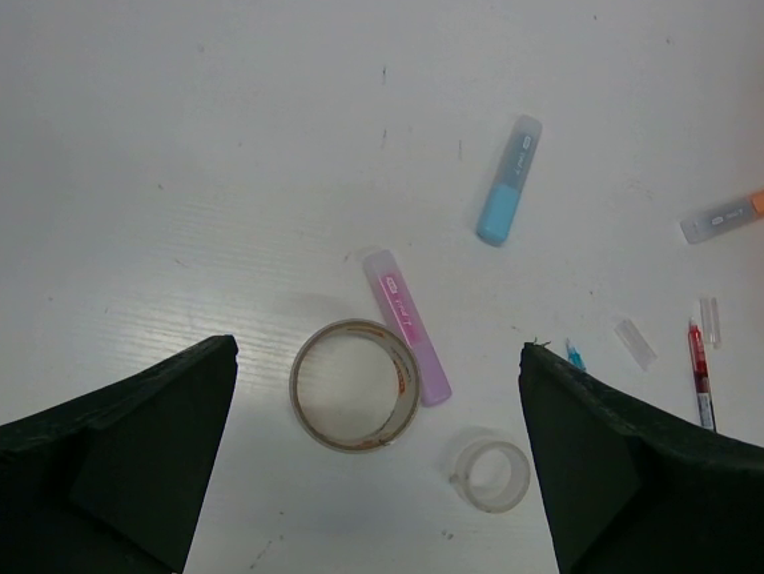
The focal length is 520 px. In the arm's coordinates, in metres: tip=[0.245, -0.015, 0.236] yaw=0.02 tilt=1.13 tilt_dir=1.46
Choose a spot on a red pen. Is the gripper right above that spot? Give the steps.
Red pen: at (695, 341)
Spot straight below the gripper: (306, 388)
Error right in the picture ~ 0.330 m
Error up in the picture ~ 0.044 m
Picture right, in the arm's axes = (cos(yaw), sin(yaw)) = (cos(0.02), sin(0.02)) = (1.000, 0.020)
Picture up, in the arm's axes = (-sin(yaw), cos(yaw)) = (-0.020, 1.000)
Move = error right * picture right + error up * picture up = 0.330 * (1.000, 0.020) + 0.044 * (-0.020, 1.000) = (0.329, 0.051) m
Goal = tip + move = (0.245, -0.015) + (0.329, 0.051) = (0.574, 0.036) m
Distance to move = sqrt(0.329**2 + 0.051**2) = 0.333 m
Lined up (within 0.02 m)? 0.333 >= 0.02, so no
